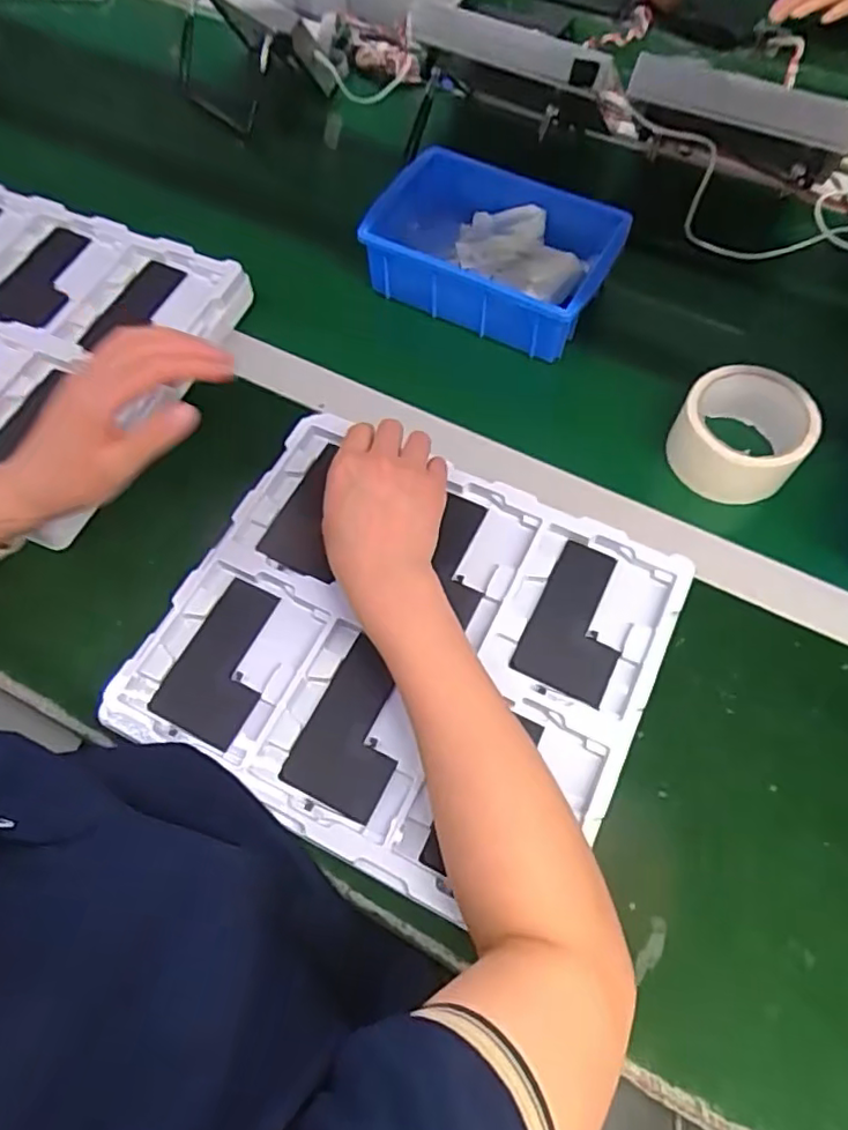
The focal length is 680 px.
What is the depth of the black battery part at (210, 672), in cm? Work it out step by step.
Opposite edges: (271, 594), (186, 733)
Real span ≈ 11.2 cm
Span in the image = √((271 − 186)² + (733 − 594)²) = 163 px
Distance = focal length × real span / span in the image = 680 × 11.2 / 163 = 46.7 cm
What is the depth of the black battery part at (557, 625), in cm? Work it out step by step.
Opposite edges: (612, 557), (552, 688)
Real span ≈ 10.0 cm
Span in the image = √((612 − 552)² + (688 − 557)²) = 144 px
Distance = focal length × real span / span in the image = 680 × 10.0 / 144 = 47.2 cm
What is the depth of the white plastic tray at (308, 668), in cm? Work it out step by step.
Opposite edges: (191, 570), (610, 806)
Real span ≈ 33.2 cm
Span in the image = √((610 − 191)² + (806 − 570)²) = 481 px
Distance = focal length × real span / span in the image = 680 × 33.2 / 481 = 46.9 cm
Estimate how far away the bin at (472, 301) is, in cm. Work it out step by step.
Opposite edges: (370, 205), (596, 295)
Real span ≈ 21.6 cm
Span in the image = √((596 − 370)² + (295 − 205)²) = 243 px
Distance = focal length × real span / span in the image = 680 × 21.6 / 243 = 60.4 cm
